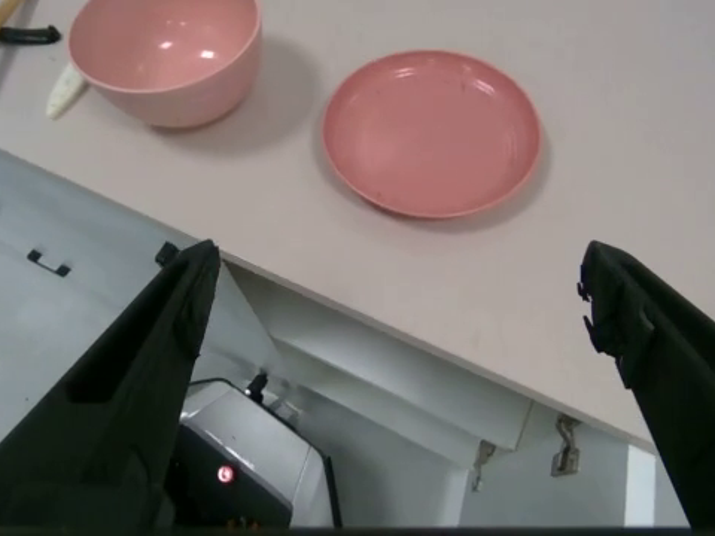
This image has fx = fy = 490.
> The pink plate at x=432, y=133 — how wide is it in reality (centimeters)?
16.4
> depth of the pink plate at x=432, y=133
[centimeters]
39.2
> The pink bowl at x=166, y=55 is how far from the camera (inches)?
16.5
